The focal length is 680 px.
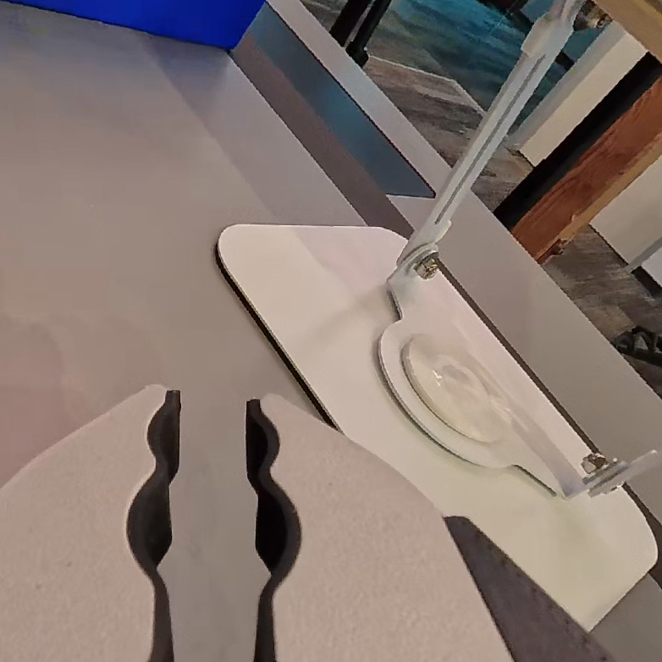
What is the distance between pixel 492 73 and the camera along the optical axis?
5249 mm

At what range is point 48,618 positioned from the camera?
7.0 cm

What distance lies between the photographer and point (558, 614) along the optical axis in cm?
8.2

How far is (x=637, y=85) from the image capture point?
6.139 feet

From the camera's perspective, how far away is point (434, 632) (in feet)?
0.25

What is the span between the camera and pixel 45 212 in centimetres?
25.9
